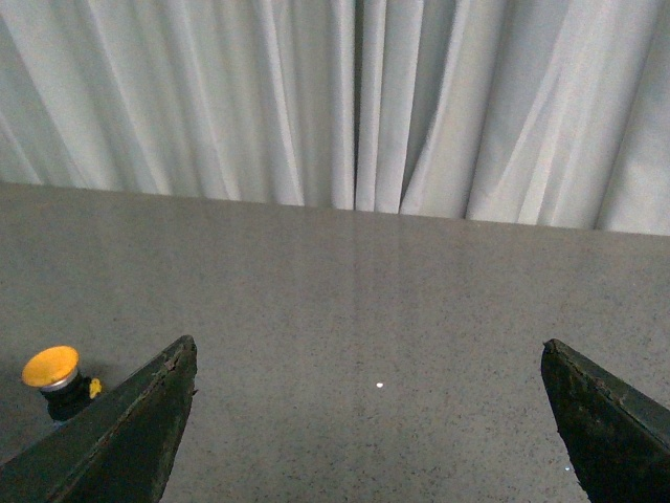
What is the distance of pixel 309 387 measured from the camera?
38.4 cm

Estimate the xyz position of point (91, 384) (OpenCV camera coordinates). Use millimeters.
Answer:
(-204, 107, 346)

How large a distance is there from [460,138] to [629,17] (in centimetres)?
22.6

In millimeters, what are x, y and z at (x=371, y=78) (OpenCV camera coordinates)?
(47, -237, 552)

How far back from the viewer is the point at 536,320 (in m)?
0.454

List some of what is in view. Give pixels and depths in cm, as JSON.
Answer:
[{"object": "button", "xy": [53, 378], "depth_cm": 31.0}]

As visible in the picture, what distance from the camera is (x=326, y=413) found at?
359 millimetres

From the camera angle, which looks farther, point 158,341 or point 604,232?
point 604,232

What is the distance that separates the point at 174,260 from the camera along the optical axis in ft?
1.888

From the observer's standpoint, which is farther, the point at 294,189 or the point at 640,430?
the point at 294,189

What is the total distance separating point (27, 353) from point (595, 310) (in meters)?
0.612

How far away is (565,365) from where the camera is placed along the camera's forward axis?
8.9 cm

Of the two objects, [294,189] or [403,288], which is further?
[294,189]

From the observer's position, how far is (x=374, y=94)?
0.563 metres

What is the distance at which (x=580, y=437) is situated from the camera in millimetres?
85

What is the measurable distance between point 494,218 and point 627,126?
0.202 m

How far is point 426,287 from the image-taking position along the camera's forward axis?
0.510 meters

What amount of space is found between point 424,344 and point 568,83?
36.0cm
